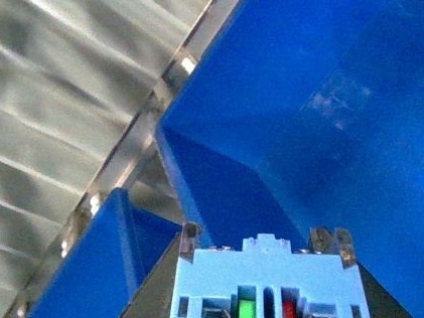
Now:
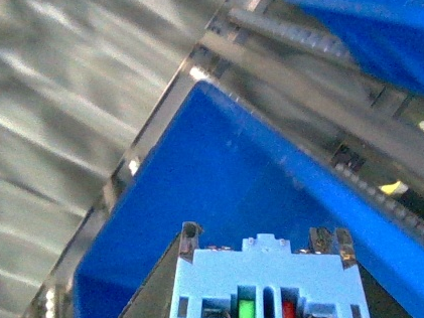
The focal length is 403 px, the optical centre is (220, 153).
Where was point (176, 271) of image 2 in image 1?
on the gripper
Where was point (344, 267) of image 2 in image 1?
on the gripper
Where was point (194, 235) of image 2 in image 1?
on the gripper
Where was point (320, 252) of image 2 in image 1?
on the gripper
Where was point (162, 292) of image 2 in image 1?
on the gripper
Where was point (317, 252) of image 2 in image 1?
on the gripper
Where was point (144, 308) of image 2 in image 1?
on the gripper
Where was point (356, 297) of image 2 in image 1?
on the gripper
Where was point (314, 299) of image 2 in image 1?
on the gripper
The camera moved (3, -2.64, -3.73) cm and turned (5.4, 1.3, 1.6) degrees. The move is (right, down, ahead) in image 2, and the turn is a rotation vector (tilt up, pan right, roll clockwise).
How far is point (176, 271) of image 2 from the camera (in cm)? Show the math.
Same point in image 1: it moves with the camera, so can't triangulate
Estimated depth ≈ 7.3 cm
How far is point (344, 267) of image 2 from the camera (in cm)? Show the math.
Same point in image 1: it moves with the camera, so can't triangulate
Estimated depth ≈ 7.5 cm
